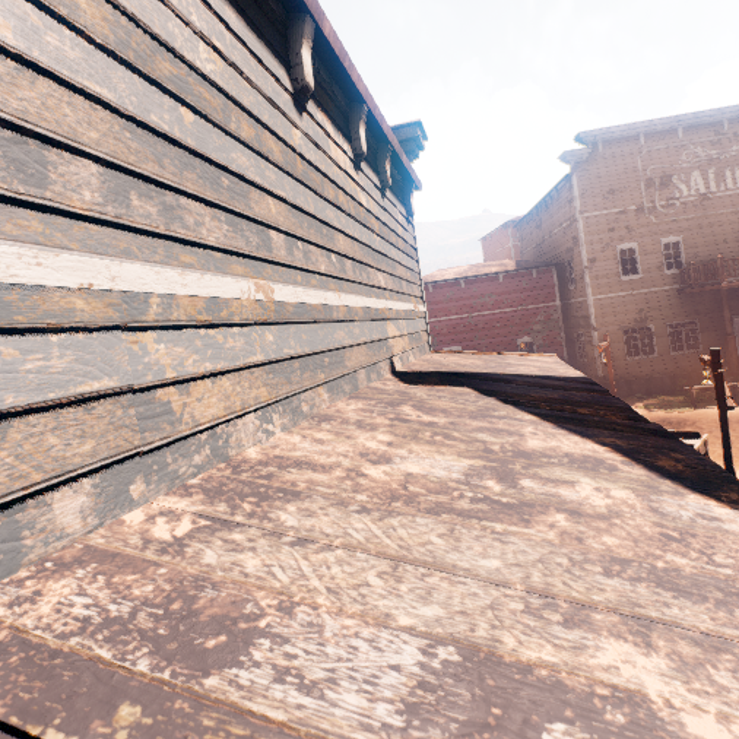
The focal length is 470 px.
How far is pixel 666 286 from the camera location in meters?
22.2

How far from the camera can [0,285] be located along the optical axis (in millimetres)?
1170

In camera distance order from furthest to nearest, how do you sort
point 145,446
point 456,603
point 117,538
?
point 145,446 > point 117,538 > point 456,603

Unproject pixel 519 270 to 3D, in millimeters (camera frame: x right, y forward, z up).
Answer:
(8216, 25535, 5527)

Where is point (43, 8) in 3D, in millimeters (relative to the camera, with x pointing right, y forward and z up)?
(-1004, 1330, 1113)

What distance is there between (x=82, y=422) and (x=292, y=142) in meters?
2.48

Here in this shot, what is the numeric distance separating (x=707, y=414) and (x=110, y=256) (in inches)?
853

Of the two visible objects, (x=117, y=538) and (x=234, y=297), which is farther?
(x=234, y=297)

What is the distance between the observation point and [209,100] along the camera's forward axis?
217 centimetres

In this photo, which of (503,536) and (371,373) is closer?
(503,536)

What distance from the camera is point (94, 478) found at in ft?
4.65

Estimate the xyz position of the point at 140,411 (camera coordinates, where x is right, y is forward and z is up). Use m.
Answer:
(-0.79, 1.61, -0.14)

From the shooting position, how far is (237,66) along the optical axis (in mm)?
2449

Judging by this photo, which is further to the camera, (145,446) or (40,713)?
(145,446)

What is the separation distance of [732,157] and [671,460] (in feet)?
86.5

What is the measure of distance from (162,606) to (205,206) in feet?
5.39

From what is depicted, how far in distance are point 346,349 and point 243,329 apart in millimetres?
1599

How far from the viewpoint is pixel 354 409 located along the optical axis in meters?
3.23

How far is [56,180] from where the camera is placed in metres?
1.34

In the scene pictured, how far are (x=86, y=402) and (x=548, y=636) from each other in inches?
54.9

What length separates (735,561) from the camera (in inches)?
62.5

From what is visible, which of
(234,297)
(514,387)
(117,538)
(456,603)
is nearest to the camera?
(456,603)

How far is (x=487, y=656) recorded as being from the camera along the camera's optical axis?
41.5 inches
